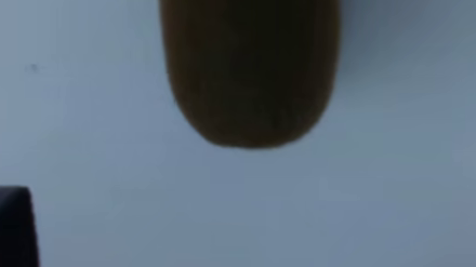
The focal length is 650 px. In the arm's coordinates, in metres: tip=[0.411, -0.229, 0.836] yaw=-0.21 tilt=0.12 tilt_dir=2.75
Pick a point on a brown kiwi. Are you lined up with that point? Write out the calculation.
Brown kiwi: at (250, 8)
Spot straight below the gripper: (286, 73)
Gap right in the image ≈ -0.011 m
Gap up in the image ≈ 0.017 m
Image right, in the arm's axes = (cos(yaw), sin(yaw)) = (cos(-0.21), sin(-0.21)) = (0.978, -0.208)
Image up, in the arm's axes = (-sin(yaw), cos(yaw)) = (0.208, 0.978)
Move = gap right × image right + gap up × image up = -0.011 × (0.978, -0.208) + 0.017 × (0.208, 0.978) = (-0.007, 0.019) m
Goal = tip + move = (0.411, -0.229) + (-0.007, 0.019) = (0.404, -0.210) m
Distance to move = √((-0.007)² + 0.019²) = 0.02025 m
Lined up (within 0.02 m)? 0.02025 ≥ 0.02, so no
